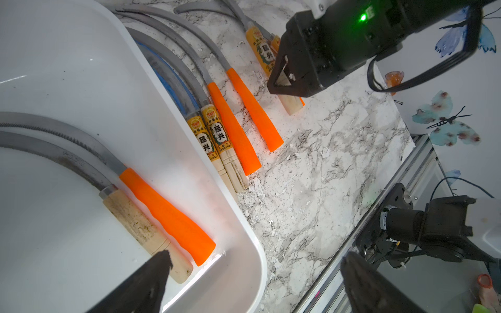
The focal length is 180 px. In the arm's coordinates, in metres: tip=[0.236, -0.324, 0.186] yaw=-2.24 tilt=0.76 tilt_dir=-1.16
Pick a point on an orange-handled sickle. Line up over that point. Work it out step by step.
Orange-handled sickle: at (192, 238)
Going straight down, the gripper lands at: (203, 218)
Gap right in the picture ≈ -0.016 m
Gap up in the picture ≈ -0.020 m
Picture right, in the arm's axes = (cos(yaw), sin(yaw)) = (cos(-2.24), sin(-2.24)) = (-0.620, -0.784)
Picture up, in the arm's axes = (-sin(yaw), cos(yaw)) = (0.784, -0.620)
Move = gap right * picture right + gap up * picture up = -0.016 * (-0.620, -0.784) + (-0.020) * (0.784, -0.620) = (-0.006, 0.025) m
Goal = tip + move = (0.236, -0.324) + (-0.006, 0.025) = (0.230, -0.299) m
Length of the move = sqrt((-0.006)^2 + 0.025^2) = 0.026 m
Already lined up (within 0.02 m)? 0.026 >= 0.02, so no
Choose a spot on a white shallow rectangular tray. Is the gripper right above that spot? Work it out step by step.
White shallow rectangular tray: at (77, 75)
Going straight down, the gripper lands at: (203, 218)
Gap right in the picture ≈ -0.159 m
Gap up in the picture ≈ 0.167 m
Picture right, in the arm's axes = (cos(yaw), sin(yaw)) = (cos(-2.24), sin(-2.24)) = (-0.620, -0.784)
Picture up, in the arm's axes = (-sin(yaw), cos(yaw)) = (0.784, -0.620)
Move = gap right * picture right + gap up * picture up = -0.159 * (-0.620, -0.784) + 0.167 * (0.784, -0.620) = (0.230, 0.021) m
Goal = tip + move = (0.236, -0.324) + (0.230, 0.021) = (0.466, -0.303) m
Length of the move = sqrt(0.230^2 + 0.021^2) = 0.231 m
Lined up (within 0.02 m)? 0.231 >= 0.02, so no
